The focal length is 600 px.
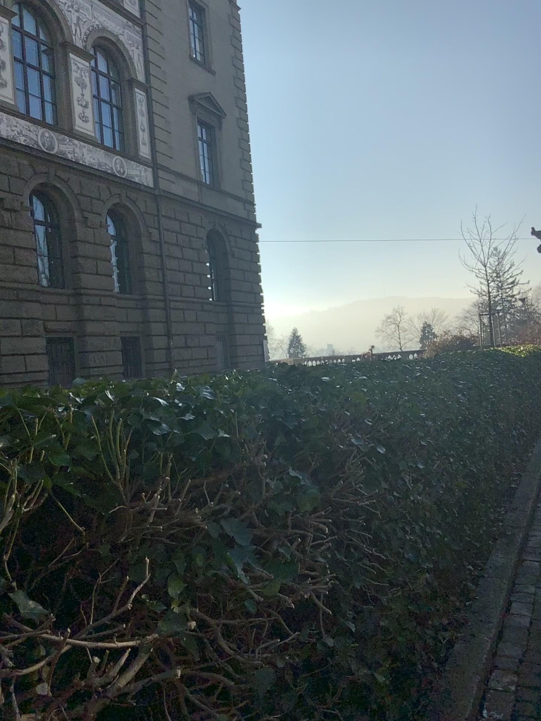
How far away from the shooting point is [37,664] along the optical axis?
832mm

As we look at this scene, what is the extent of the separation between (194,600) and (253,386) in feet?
2.21

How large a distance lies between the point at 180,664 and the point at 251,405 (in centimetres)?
71

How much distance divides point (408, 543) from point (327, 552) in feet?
2.86

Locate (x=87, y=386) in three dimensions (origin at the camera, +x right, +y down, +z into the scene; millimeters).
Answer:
(-376, 69, 1240)

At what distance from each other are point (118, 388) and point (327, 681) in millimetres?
1062

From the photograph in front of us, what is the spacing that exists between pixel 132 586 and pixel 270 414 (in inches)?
28.1

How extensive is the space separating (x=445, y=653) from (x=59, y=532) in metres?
2.24

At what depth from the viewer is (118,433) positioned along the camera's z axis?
47.4 inches

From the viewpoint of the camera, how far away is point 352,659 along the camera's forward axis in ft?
5.81

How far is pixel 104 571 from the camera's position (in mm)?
1138

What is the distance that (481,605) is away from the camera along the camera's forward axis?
3.28 m

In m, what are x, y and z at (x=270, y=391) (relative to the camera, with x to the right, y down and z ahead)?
(0.00, 0.12, 1.90)

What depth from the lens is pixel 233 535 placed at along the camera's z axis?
1434mm

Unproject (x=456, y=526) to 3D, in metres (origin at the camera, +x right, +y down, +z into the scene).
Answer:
(1.22, 1.14, 3.92)

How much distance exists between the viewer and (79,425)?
3.77ft

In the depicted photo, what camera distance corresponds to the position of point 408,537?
103 inches

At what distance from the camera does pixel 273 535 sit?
5.47 feet
